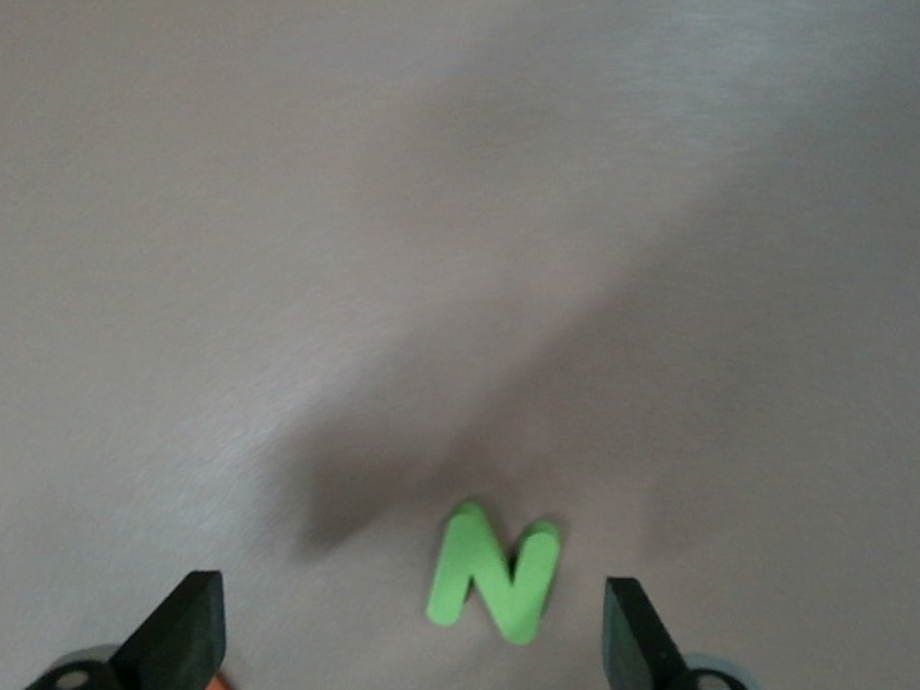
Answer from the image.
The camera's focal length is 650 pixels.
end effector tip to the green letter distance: 0.019 m
